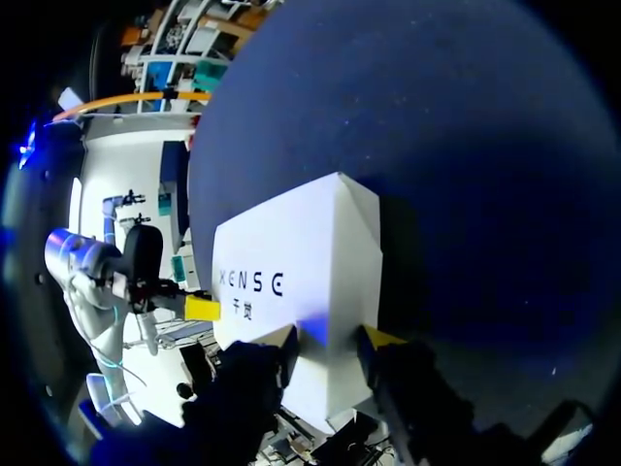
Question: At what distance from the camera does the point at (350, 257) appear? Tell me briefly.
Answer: In camera coordinates, the point at (350, 257) has a depth of 10.0 centimetres.

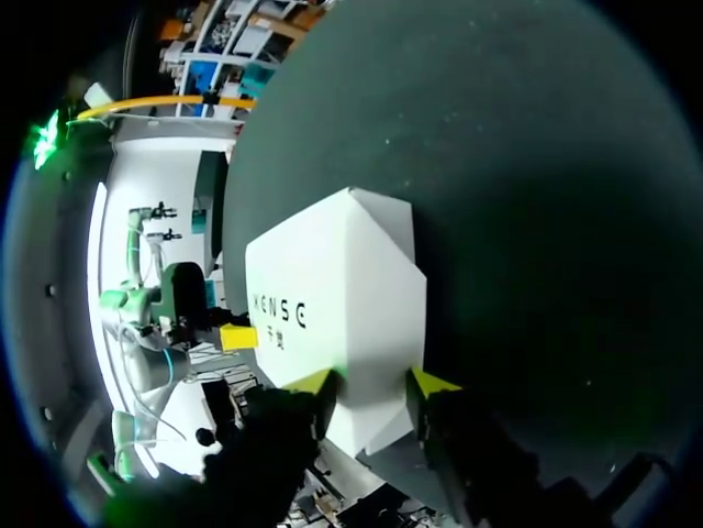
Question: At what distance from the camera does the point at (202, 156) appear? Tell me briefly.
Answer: In camera coordinates, the point at (202, 156) has a depth of 97.7 centimetres.

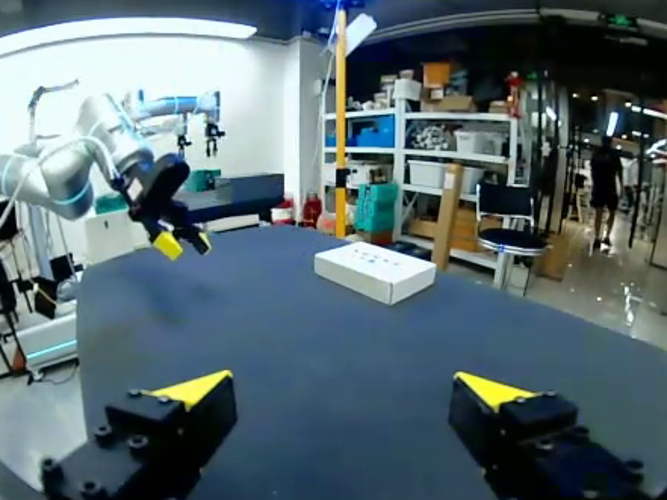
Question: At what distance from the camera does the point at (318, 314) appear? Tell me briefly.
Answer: In camera coordinates, the point at (318, 314) has a depth of 50.0 centimetres.

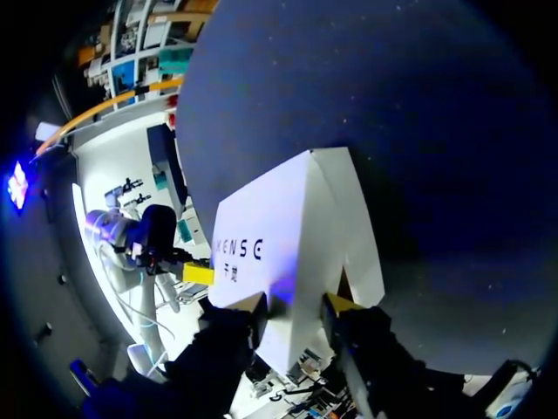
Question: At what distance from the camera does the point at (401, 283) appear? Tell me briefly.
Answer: In camera coordinates, the point at (401, 283) has a depth of 13.4 centimetres.

